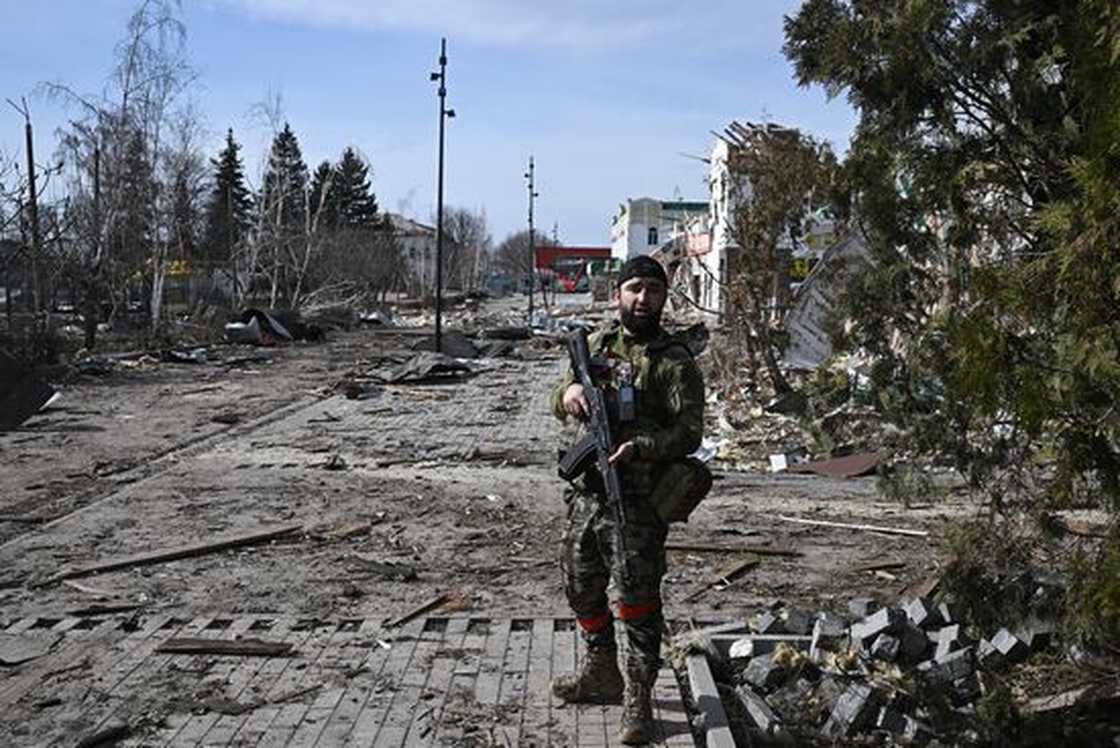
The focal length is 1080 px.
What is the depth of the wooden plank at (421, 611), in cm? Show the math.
Endpoints: (386, 627), (450, 595)
Actual size: about 42.0 cm
Apparent size = sqrt((450 - 386)^2 + (627 - 595)^2) = 72 px
Distance from the camera = focal length * actual size / apparent size = 1080 * 42.0 / 72 = 630.0 cm
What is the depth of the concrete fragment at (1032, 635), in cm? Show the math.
Endpoints: (1024, 645), (1049, 621)
Actual size: about 16.5 cm
Apparent size = sqrt((1049 - 1024)^2 + (645 - 621)^2) = 35 px
Distance from the camera = focal length * actual size / apparent size = 1080 * 16.5 / 35 = 509.1 cm
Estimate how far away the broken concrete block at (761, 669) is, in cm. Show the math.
Endpoints: (742, 673), (786, 673)
Actual size: about 21.6 cm
Apparent size = 786 - 742 = 44 px
Distance from the camera = focal length * actual size / apparent size = 1080 * 21.6 / 44 = 530.2 cm
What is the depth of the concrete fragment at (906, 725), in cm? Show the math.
Endpoints: (877, 717), (930, 738)
Actual size: about 25.8 cm
Apparent size = sqrt((930 - 877)^2 + (738 - 717)^2) = 57 px
Distance from the camera = focal length * actual size / apparent size = 1080 * 25.8 / 57 = 488.8 cm
